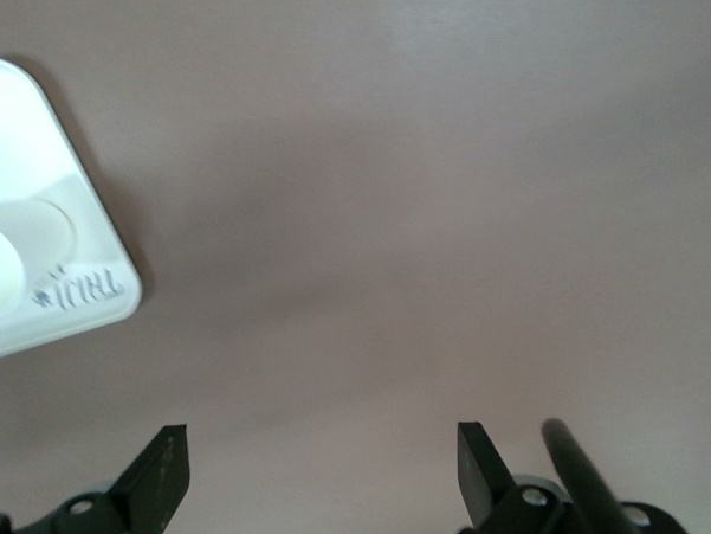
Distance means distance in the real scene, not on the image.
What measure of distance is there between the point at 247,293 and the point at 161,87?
17.9 centimetres

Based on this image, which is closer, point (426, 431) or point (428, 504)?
point (426, 431)

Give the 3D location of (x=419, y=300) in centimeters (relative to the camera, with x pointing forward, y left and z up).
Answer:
(41.0, -5.7, -3.0)

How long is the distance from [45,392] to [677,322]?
0.604 metres

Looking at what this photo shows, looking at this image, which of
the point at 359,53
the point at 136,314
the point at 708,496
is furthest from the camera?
the point at 708,496

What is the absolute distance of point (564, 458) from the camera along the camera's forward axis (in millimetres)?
120

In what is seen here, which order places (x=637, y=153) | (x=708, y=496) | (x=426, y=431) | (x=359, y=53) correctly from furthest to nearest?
(x=708, y=496) > (x=426, y=431) > (x=637, y=153) > (x=359, y=53)

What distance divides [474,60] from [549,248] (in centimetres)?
16.7

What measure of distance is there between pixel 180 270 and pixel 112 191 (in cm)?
8.4

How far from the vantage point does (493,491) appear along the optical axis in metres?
0.113

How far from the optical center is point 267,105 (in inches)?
13.75

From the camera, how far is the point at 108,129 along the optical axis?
1.160 feet

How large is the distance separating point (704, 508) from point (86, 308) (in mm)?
673

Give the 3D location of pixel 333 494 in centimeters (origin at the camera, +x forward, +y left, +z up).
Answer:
(49.3, 2.4, -24.5)

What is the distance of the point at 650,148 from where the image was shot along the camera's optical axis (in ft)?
1.192

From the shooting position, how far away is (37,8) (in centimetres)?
32.3

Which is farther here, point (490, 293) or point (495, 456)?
point (490, 293)

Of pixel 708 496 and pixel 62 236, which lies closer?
pixel 62 236

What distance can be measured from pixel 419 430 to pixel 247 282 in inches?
8.96

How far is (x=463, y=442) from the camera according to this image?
0.140 meters

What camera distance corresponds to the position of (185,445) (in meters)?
0.149

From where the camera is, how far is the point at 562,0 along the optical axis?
0.325 meters

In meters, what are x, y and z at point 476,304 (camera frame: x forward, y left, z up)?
(0.412, -0.108, -0.034)
